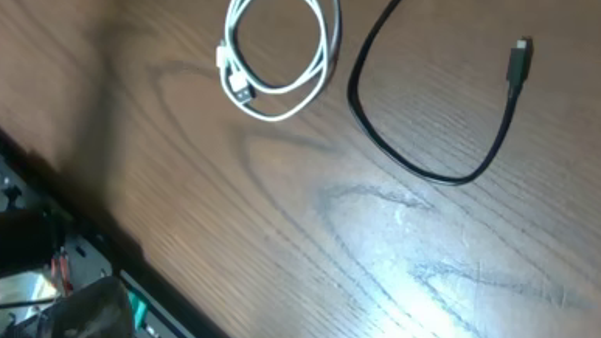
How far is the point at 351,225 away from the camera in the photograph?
386 mm

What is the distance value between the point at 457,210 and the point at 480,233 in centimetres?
2.2

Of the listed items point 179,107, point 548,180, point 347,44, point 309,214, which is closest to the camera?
point 548,180

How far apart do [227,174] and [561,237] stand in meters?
0.272

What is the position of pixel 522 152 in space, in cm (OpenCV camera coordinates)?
(14.5, -1.0, 31.3)

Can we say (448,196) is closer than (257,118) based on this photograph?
Yes

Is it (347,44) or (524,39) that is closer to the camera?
(524,39)

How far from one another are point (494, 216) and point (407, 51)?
0.425 ft

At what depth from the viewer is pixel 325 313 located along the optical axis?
0.406 meters

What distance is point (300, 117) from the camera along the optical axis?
40.4 cm

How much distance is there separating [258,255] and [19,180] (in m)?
0.288

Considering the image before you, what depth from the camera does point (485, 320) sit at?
0.337m

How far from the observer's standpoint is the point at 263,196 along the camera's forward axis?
0.429 m

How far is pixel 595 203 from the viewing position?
29.2 centimetres

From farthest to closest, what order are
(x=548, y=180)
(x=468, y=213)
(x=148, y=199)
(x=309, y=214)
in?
(x=148, y=199) > (x=309, y=214) > (x=468, y=213) > (x=548, y=180)

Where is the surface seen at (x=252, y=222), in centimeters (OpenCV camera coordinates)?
(-3.9, 4.5, 43.8)

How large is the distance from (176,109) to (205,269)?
146mm

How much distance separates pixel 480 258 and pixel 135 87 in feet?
1.154

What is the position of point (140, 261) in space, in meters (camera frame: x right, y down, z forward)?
(-0.152, 0.088, 0.516)

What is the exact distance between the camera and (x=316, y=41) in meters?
0.390

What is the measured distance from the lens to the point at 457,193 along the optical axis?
0.340 metres

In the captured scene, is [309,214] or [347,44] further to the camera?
[309,214]

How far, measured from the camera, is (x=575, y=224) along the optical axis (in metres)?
0.300
